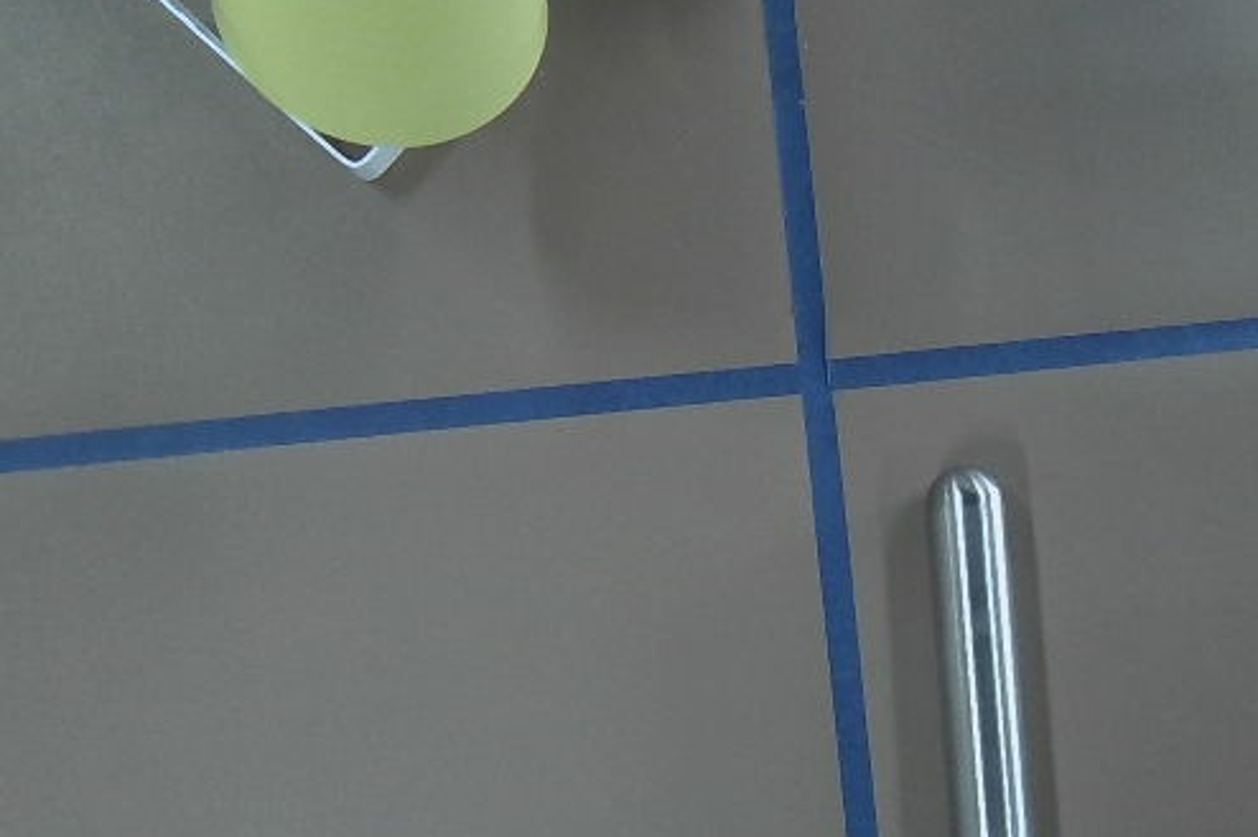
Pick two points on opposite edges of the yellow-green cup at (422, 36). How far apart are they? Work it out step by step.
Actual span ≈ 7.2 cm
Edge pixels: (222, 36), (543, 36)
Apparent span = 543 - 222 = 321 px
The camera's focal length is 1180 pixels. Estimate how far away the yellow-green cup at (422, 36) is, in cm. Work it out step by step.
Depth = focal length × actual span / apparent span = 1180 × 7.2 / 321 = 26.5 cm
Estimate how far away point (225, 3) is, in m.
0.26
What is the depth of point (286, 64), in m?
0.27
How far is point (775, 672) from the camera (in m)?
0.37
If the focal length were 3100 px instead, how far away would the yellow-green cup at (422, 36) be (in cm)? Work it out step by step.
Depth = focal length × actual span / apparent span = 3100 × 7.2 / 321 = 69.5 cm
